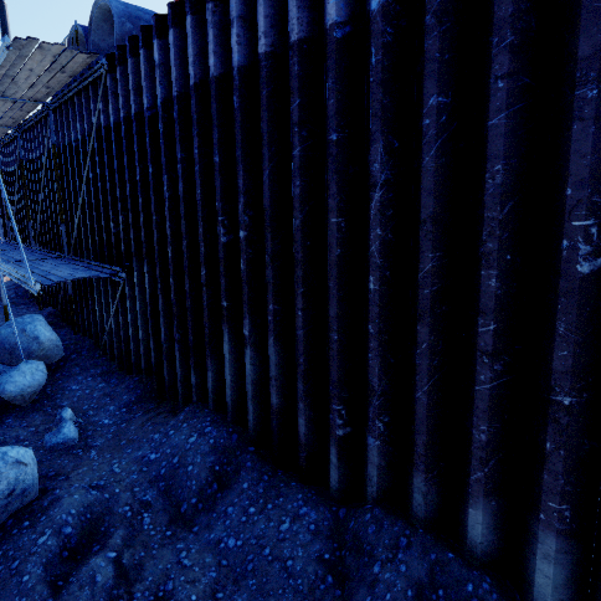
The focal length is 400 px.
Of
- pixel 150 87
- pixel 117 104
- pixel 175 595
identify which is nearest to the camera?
pixel 175 595

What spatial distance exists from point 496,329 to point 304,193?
88.9 inches

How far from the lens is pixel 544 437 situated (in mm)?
3016

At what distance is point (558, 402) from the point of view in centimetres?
289

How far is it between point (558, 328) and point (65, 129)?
10868 mm

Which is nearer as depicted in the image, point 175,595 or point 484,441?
point 484,441

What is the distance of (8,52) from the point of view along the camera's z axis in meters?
5.93

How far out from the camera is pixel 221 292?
5581 mm

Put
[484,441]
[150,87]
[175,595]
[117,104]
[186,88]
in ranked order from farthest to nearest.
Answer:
[117,104] → [150,87] → [186,88] → [175,595] → [484,441]

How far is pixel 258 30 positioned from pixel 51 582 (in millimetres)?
6226

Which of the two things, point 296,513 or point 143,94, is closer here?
point 296,513

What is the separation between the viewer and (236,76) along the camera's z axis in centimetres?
454

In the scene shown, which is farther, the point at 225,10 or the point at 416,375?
the point at 225,10

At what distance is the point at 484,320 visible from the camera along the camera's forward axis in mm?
3113

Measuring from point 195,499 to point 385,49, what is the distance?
214 inches

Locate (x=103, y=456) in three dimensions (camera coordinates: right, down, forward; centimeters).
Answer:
(-302, 234, 617)

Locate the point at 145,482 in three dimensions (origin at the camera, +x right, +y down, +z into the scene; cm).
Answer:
(-210, 241, 550)

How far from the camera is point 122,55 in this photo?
21.7 ft

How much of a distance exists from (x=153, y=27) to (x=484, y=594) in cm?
777

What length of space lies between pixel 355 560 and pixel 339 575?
0.21 metres

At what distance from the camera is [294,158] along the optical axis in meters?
4.13

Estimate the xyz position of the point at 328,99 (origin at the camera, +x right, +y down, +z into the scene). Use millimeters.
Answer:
(265, -1952, 3691)

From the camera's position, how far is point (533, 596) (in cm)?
331
